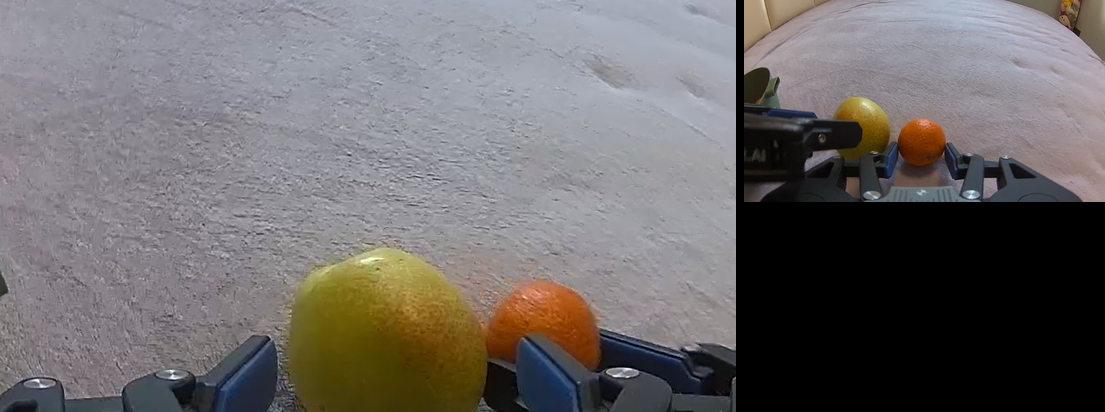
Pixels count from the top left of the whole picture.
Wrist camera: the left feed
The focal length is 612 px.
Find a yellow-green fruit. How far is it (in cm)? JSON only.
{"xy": [389, 355], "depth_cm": 16.7}
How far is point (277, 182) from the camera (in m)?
0.262
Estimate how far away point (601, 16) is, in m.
0.509
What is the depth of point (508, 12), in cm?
44.5
